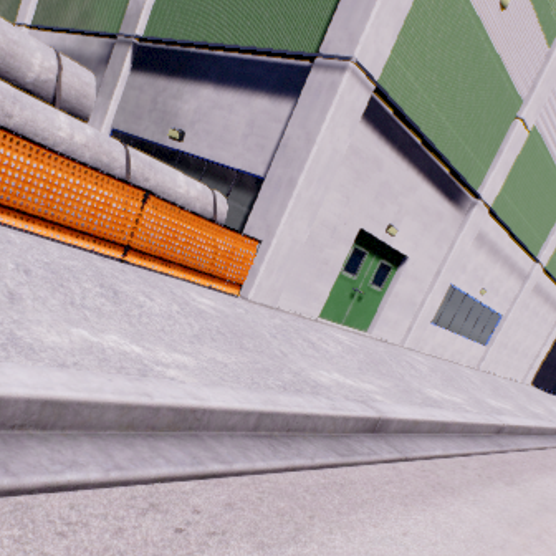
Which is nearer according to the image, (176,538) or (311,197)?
(176,538)

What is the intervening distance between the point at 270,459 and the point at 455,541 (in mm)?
1480

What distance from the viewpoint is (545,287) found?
2618 centimetres

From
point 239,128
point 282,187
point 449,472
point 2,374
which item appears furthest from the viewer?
point 239,128

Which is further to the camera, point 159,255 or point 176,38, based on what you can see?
point 176,38

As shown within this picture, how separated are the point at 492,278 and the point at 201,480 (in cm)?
2019

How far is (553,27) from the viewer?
55.6ft

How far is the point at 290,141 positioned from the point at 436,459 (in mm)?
7759

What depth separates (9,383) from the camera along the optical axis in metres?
2.36

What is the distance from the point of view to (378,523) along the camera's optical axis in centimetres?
335

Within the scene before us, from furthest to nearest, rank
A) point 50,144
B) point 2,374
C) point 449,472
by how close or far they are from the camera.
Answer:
point 50,144
point 449,472
point 2,374

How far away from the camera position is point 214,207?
1161 centimetres

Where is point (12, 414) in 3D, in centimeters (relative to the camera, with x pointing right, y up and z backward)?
(-125, -65, -234)

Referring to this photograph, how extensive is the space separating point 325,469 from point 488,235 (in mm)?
17123

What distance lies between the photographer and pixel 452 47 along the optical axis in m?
13.7

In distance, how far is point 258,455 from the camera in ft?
11.2

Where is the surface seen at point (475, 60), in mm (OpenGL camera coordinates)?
(4856, 5247, -14669)

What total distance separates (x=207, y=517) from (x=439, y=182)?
14.4 meters

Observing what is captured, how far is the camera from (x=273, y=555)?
96.0 inches

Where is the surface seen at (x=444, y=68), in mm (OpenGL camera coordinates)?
(3862, 4786, -13817)

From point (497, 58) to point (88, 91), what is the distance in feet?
36.1

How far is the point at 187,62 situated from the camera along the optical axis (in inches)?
581
